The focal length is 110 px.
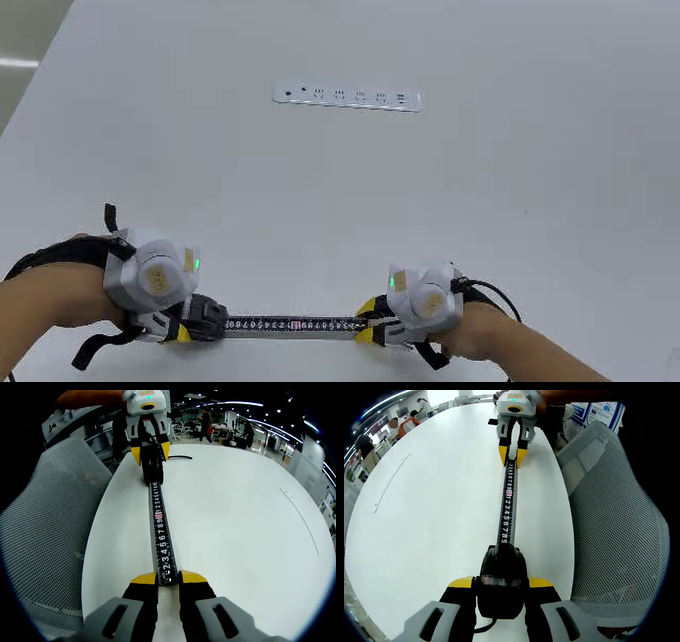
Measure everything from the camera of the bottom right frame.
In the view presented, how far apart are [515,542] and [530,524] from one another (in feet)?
0.135

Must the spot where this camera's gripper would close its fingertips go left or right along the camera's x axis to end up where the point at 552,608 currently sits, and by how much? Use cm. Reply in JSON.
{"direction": "right", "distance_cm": 2.5}

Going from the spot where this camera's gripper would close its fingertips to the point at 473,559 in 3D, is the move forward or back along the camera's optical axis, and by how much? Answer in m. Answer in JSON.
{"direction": "forward", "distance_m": 0.052}

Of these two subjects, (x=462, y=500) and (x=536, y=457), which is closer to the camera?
(x=462, y=500)

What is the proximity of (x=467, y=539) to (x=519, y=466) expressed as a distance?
196mm

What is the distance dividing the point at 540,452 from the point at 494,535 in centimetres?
26.4

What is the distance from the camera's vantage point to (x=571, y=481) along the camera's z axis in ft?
0.823

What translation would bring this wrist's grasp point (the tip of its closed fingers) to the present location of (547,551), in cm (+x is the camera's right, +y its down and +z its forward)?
(6.2, -1.1, 5.7)

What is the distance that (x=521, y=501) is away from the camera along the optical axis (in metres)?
0.204

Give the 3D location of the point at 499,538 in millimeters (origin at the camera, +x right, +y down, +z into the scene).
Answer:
(-13, 25, 178)

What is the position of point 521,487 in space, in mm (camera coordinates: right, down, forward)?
(27, -70, 214)

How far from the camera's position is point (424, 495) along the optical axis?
0.211 m

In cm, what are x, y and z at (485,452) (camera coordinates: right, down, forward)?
(-6.1, -19.1, 25.7)

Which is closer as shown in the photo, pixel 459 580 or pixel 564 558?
pixel 459 580

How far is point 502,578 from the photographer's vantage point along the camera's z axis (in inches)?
3.20

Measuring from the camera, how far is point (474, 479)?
0.222 m

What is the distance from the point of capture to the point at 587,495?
205mm

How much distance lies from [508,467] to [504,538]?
16.2 cm

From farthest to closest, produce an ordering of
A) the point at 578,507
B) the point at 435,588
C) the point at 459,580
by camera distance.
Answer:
the point at 578,507 → the point at 435,588 → the point at 459,580

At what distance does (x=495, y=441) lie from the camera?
280mm

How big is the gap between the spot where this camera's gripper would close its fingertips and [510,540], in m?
0.068

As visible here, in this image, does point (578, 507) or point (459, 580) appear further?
point (578, 507)

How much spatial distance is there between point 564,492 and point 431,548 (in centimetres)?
29.4

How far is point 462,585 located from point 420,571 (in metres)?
0.157

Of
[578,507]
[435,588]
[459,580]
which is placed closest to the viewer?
[459,580]

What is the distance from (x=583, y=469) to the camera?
0.216 meters

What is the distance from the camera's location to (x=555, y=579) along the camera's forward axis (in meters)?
0.156
